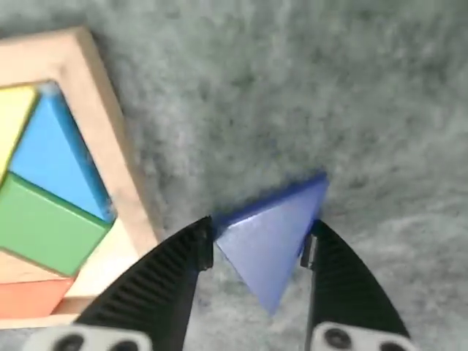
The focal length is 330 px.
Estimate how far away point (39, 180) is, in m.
0.104
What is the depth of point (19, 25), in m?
0.085
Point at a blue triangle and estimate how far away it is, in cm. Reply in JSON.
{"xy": [260, 239], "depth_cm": 11.7}
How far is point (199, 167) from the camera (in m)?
0.110
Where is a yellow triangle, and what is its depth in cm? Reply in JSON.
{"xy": [17, 99], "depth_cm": 8.7}
